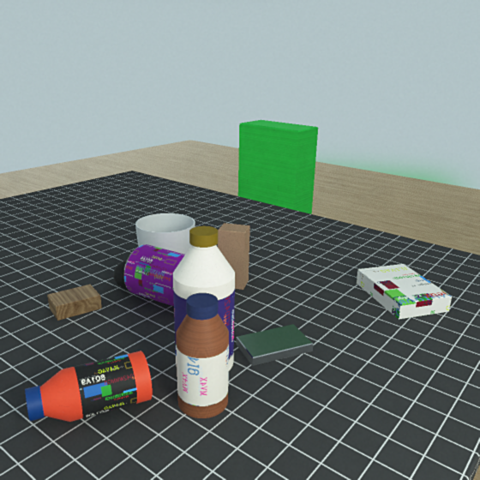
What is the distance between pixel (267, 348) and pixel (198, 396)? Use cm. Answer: 13
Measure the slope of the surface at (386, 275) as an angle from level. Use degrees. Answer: 0
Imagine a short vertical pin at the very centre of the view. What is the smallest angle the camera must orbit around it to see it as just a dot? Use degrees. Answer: 69
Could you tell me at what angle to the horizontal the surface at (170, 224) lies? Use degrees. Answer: 86
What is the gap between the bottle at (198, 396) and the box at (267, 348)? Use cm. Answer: 5
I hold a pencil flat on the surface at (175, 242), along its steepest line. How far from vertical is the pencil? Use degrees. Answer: 4
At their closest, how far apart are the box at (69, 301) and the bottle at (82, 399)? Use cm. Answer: 17
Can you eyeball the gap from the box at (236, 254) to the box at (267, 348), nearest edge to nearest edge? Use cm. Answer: 13
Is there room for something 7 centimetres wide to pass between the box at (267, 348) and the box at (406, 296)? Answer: Yes
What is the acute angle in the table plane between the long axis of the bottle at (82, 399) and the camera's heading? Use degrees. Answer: 64
